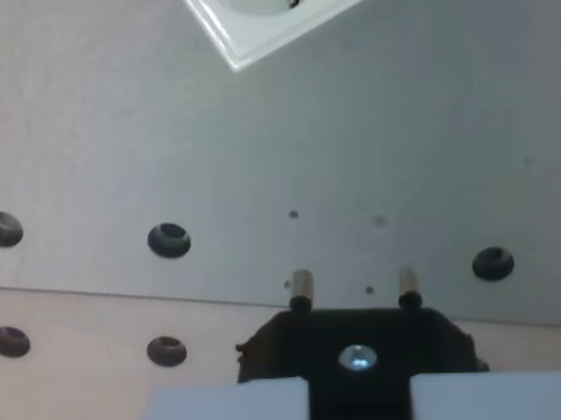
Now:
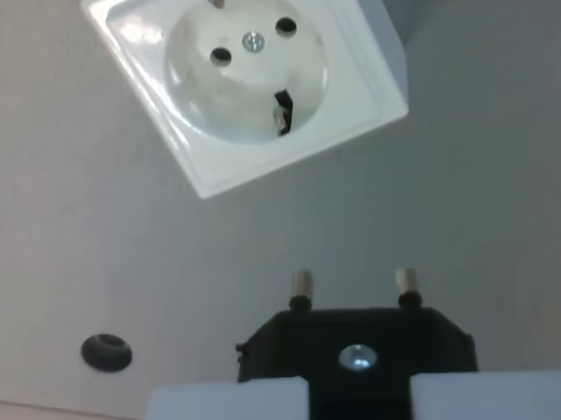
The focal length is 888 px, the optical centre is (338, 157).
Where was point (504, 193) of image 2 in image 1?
[488, 66]
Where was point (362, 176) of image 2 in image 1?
[367, 61]
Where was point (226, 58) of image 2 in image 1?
out of view
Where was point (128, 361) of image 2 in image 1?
[188, 247]
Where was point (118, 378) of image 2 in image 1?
[181, 262]
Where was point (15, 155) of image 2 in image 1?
[79, 70]
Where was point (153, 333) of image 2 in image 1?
[206, 220]
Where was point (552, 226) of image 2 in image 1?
[533, 91]
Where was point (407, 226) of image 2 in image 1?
[409, 103]
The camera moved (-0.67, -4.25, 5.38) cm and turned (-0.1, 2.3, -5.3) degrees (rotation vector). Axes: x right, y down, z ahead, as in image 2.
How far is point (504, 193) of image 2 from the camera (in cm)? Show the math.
Match in image 1: (488, 66)
Lens distortion: small
Without the rotation = (488, 66) rotated by (0.1, -2.3, 5.3) degrees = (459, 78)
Shift in y = 78 - 193 = -115 px
Pixels from centre = 78 - 157 = -79 px
Depth = (focal length * move down - pixels from centre * move ahead) / shift = (888 * (-4.25) - (-79) * 5.38) / (-115) = (-3774 - (-425.02)) / (-115) = -3348.98 / (-115) = 29.1 cm
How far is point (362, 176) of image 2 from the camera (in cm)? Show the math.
Match in image 1: (367, 61)
Lens distortion: small
Without the rotation = (367, 61) rotated by (0.1, -2.3, 5.3) degrees = (340, 61)
Shift in y = 61 - 176 = -115 px
Pixels from centre = 61 - 157 = -96 px
Depth = (focal length * move down - pixels from centre * move ahead) / shift = (888 * (-4.25) - (-96) * 5.38) / (-115) = (-3774 - (-516.48)) / (-115) = -3257.52 / (-115) = 28.3 cm
